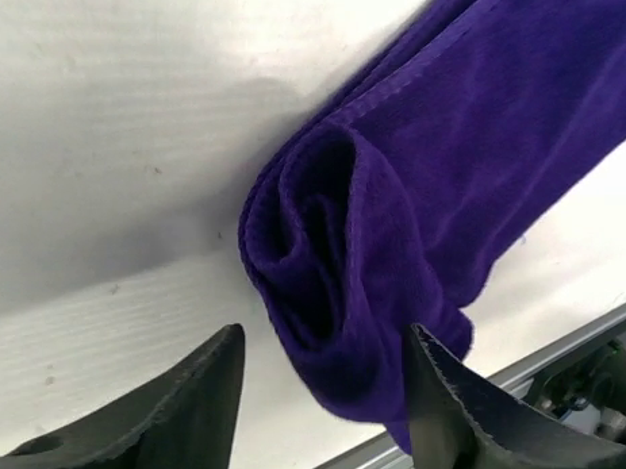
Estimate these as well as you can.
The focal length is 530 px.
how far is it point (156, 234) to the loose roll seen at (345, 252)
5.7 cm

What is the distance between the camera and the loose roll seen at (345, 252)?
15.2 cm

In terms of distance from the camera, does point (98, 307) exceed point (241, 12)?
Yes

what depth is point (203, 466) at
10.1 cm

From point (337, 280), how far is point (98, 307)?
7.3 cm

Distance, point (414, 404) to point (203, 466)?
4.6 cm

